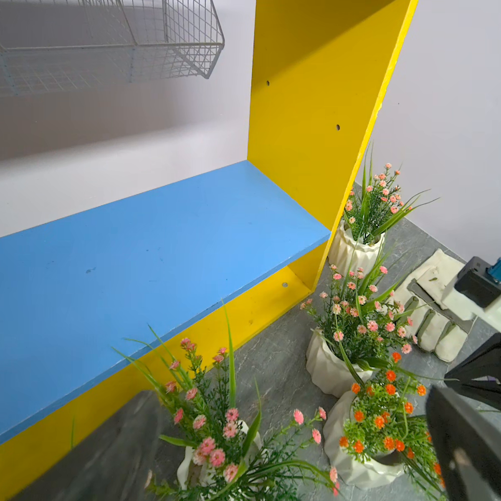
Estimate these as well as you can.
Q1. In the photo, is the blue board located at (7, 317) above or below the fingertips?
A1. Above.

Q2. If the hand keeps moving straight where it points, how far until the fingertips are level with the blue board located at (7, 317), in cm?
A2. Approx. 13.6 cm.

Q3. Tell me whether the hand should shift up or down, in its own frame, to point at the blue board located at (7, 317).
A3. Down.

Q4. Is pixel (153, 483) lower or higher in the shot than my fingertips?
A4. Lower.

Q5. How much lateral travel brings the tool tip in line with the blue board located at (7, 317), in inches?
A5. Left 9.9 in.

